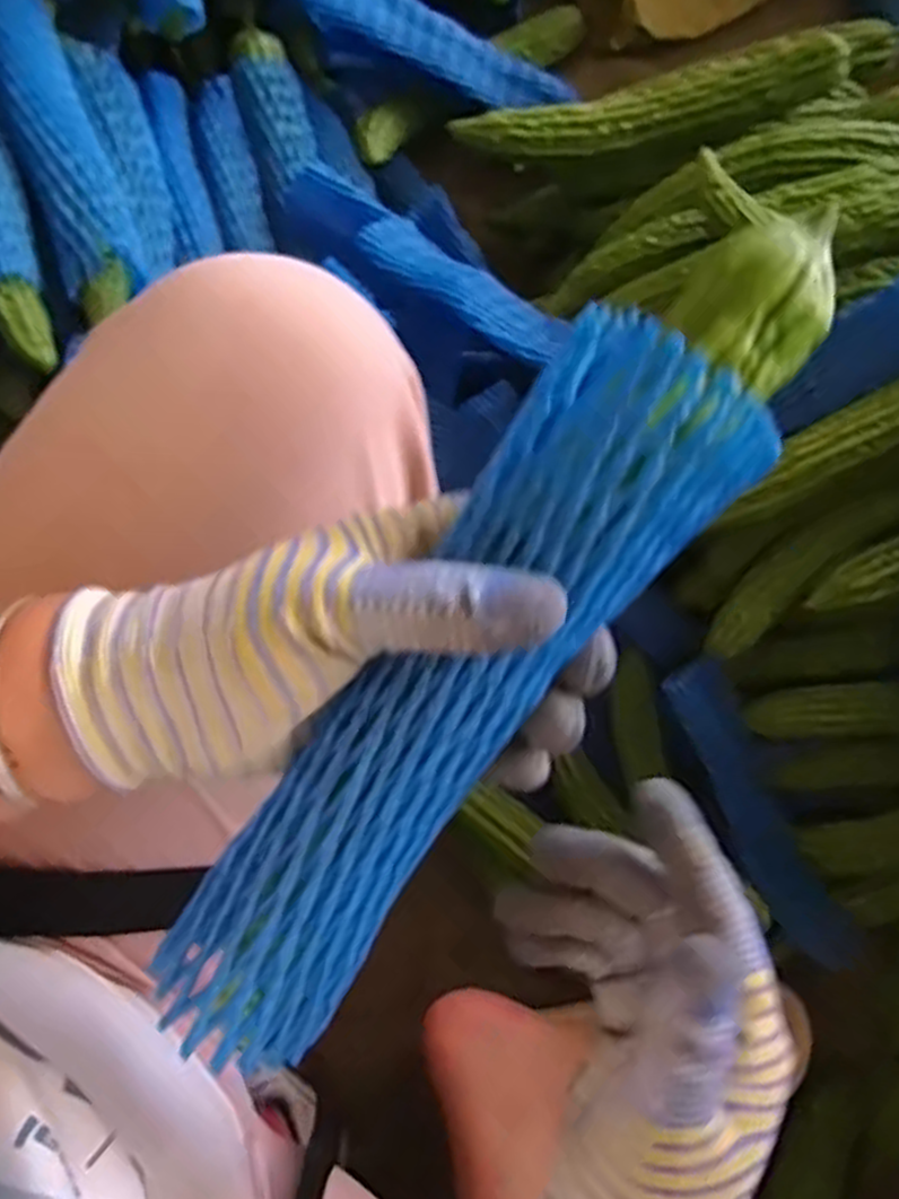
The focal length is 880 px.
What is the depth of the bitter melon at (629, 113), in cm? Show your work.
Opposite edges: (464, 144), (847, 44)
Actual span ~ 29.6 cm
Span in the image = sqrt((847 - 464)**2 + (144 - 44)**2) = 396 px
Distance from the camera = focal length * actual span / span in the image = 880 * 29.6 / 396 = 65.8 cm
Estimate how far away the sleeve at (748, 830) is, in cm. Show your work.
Opposite edges: (678, 670), (836, 969)
Actual span ~ 23.6 cm
Span in the image = sqrt((836 - 678)**2 + (969 - 670)**2) = 338 px
Distance from the camera = focal length * actual span / span in the image = 880 * 23.6 / 338 = 61.4 cm
